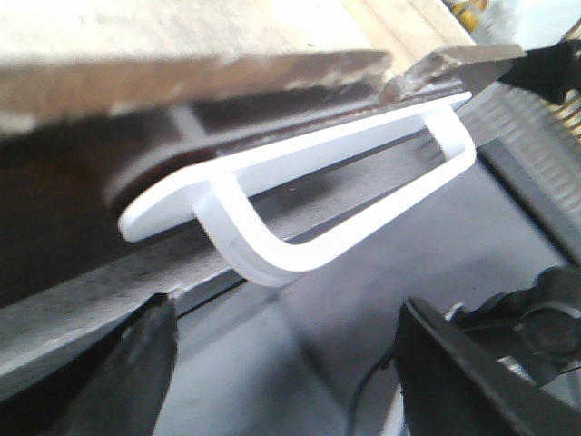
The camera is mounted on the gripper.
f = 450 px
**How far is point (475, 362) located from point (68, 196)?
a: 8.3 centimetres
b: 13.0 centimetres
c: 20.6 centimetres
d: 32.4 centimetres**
a

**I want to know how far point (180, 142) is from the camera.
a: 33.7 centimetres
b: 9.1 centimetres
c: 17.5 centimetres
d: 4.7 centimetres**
b

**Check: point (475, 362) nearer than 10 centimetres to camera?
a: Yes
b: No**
a

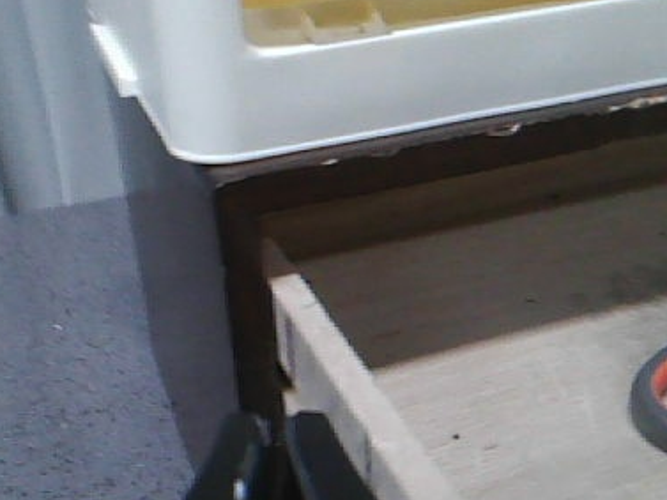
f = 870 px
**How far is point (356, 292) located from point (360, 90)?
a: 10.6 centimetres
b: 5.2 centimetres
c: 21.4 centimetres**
a

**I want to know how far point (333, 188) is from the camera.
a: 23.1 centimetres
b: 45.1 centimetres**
a

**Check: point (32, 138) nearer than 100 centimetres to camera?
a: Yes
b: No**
a

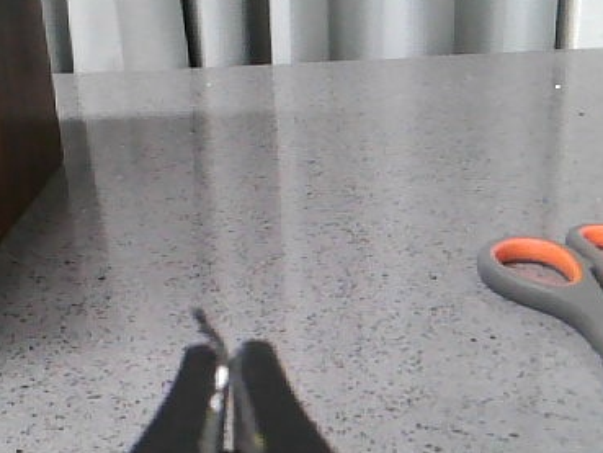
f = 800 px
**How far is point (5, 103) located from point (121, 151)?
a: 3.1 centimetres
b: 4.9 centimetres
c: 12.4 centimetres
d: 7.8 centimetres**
c

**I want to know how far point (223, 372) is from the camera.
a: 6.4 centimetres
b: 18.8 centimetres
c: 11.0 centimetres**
c

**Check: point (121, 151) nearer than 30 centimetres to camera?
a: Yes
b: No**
b

